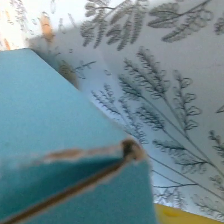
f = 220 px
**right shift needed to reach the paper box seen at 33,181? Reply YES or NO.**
NO

